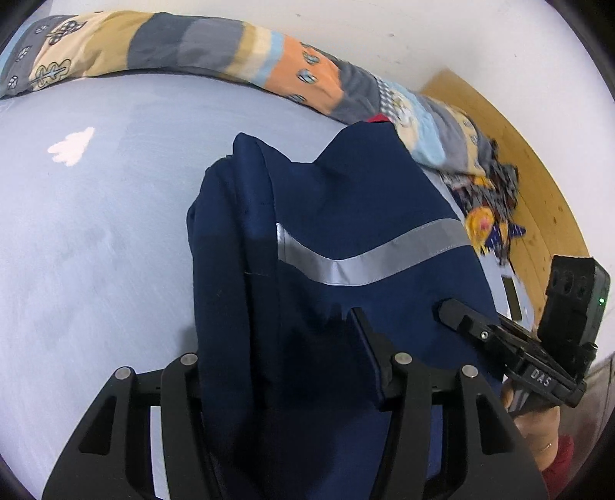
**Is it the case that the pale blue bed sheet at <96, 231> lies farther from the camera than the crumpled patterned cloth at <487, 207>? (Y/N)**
N

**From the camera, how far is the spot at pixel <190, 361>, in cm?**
roughly 7.4 cm

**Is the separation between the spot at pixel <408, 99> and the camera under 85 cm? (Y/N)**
Y

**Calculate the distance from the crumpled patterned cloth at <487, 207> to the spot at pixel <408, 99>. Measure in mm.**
roughly 427 mm

